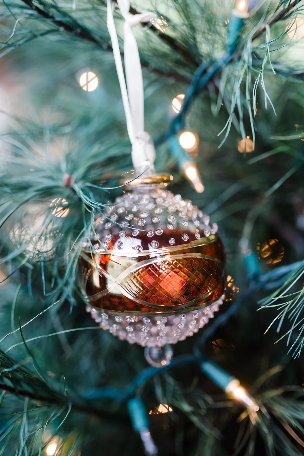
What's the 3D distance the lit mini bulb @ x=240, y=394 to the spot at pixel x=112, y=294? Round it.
9cm
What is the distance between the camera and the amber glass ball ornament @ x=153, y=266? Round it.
16cm
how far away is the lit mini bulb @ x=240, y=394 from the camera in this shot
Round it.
20cm
